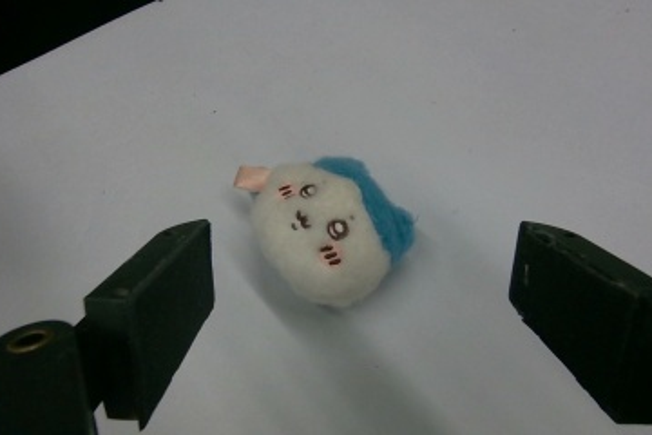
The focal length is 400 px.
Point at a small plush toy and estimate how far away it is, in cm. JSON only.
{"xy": [334, 232], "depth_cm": 14.1}
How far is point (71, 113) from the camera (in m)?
0.223
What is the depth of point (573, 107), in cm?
21.0
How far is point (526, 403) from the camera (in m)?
0.141
